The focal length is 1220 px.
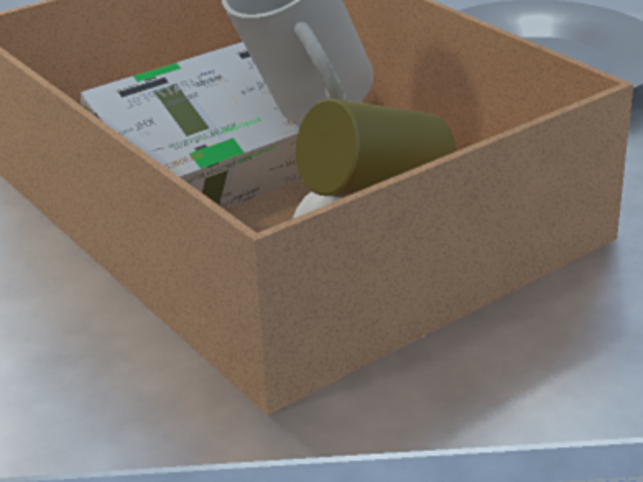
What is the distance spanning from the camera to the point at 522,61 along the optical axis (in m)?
0.87

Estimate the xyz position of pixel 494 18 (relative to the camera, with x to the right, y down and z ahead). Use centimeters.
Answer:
(16.7, -21.4, 117.2)

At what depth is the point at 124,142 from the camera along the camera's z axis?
0.75 meters

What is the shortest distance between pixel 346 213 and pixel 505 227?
140mm

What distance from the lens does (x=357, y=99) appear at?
2.829ft

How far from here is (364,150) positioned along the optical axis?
0.72 meters

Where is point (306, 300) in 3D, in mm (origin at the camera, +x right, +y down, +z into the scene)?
(-8, 33, 693)

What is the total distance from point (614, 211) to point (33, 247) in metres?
0.41

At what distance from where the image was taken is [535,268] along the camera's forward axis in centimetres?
81.5

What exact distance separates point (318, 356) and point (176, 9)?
0.42 m

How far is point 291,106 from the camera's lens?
0.86 metres

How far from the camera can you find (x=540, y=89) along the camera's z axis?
0.86 metres

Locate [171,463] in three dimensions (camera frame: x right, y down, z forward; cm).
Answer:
(-8.3, 12.3, 68.3)

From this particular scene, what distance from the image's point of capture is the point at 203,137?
862 mm

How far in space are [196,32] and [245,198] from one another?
0.21 metres

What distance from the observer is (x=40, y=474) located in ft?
2.23
